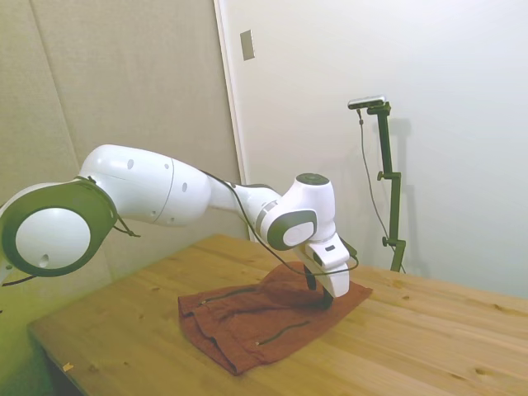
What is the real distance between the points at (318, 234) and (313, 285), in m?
0.224
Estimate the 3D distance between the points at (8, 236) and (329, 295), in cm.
61.9
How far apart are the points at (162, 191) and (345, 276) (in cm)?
42.0
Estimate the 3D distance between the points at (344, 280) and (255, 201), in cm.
25.0
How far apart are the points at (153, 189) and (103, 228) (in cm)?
8.9
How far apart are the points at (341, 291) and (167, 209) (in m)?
0.413
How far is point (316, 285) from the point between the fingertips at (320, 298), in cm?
3.6
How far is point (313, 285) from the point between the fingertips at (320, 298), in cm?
3.7
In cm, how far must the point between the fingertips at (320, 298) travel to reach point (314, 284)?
3.8
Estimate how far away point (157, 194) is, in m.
0.459
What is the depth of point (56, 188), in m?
0.372
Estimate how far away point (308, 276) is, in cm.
83.2
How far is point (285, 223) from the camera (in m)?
0.607
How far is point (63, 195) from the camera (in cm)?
36.2
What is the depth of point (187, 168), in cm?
49.9
